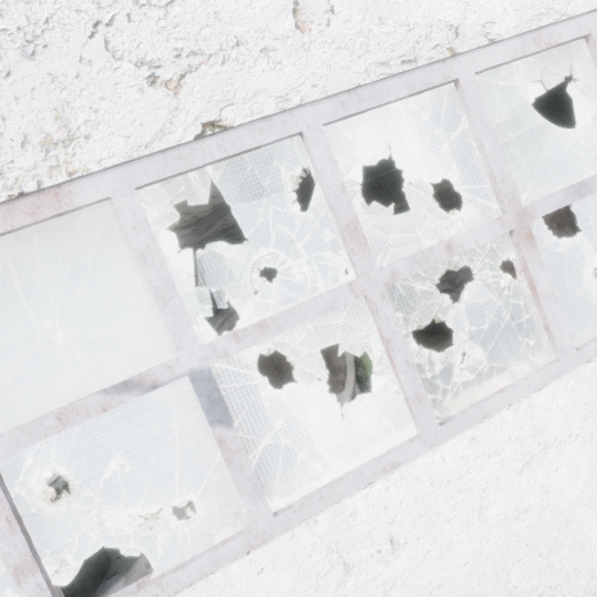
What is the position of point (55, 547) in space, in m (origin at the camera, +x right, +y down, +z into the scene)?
(-4.28, 4.39, 6.83)

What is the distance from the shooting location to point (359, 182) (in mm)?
22996

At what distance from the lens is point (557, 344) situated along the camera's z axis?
130 inches

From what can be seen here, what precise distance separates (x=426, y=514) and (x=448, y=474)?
310 mm

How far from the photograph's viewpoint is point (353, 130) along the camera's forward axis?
11.5 metres

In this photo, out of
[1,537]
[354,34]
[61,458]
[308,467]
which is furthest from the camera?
[61,458]

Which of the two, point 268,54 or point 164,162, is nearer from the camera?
point 164,162

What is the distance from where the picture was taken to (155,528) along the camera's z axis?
340 inches

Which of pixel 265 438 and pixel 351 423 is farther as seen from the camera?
pixel 351 423

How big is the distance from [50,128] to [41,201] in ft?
1.39

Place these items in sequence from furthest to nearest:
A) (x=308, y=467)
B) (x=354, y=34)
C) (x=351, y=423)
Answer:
(x=351, y=423) > (x=308, y=467) > (x=354, y=34)

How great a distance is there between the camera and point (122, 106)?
2.39 meters

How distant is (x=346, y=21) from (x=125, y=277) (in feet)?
60.7

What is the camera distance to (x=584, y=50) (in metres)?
3.60

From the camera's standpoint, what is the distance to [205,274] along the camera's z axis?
16.2 m

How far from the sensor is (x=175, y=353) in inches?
777

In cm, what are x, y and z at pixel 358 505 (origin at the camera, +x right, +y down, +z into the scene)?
(38, 137, 274)

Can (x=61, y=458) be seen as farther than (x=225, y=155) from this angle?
Yes

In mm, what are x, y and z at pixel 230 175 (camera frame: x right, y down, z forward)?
(-1812, -3204, 10699)

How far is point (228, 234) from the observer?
2073 centimetres

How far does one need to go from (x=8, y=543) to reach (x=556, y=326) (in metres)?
3.93

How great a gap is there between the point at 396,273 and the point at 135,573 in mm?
7757

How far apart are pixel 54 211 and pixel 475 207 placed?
12.0 m
